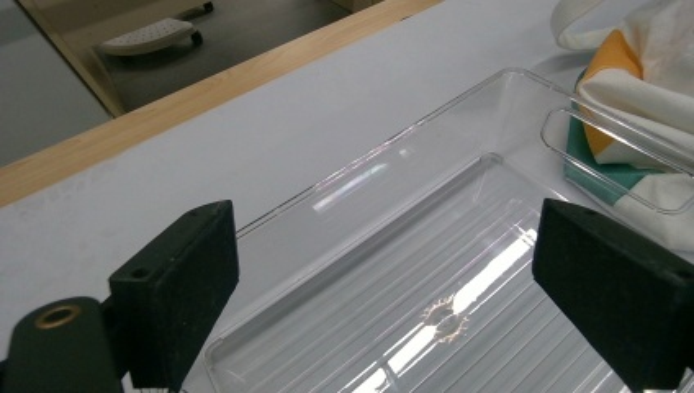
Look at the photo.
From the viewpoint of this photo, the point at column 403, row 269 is 0.232 meters away.
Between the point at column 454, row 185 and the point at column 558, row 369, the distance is 0.132 meters.
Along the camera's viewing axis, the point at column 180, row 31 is 1.596 meters out.
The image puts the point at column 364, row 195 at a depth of 0.271 meters.
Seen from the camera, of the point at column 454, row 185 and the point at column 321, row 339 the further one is the point at column 454, row 185.
